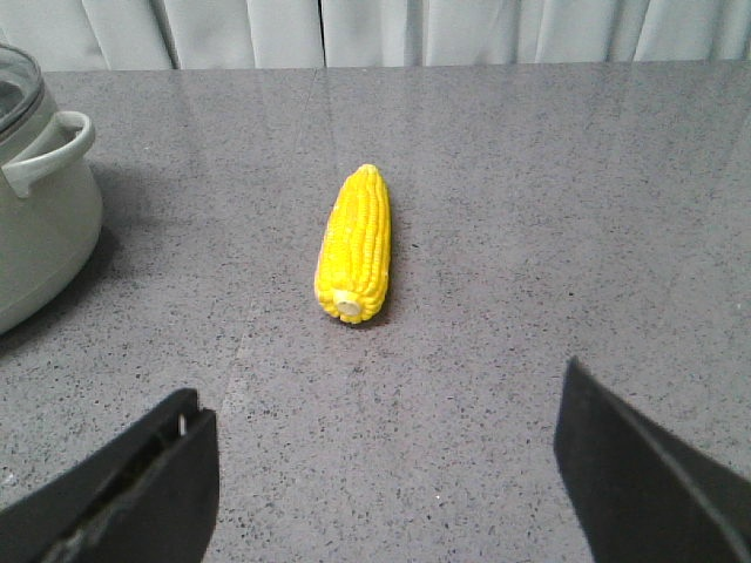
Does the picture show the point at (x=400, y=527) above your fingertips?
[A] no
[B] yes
[A]

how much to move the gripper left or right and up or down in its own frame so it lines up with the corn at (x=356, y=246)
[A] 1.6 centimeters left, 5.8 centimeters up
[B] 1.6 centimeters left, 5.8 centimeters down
[B]

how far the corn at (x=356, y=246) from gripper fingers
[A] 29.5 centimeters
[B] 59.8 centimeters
[A]

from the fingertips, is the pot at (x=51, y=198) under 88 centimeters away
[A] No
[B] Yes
[B]

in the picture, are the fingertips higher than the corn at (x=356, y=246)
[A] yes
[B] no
[B]

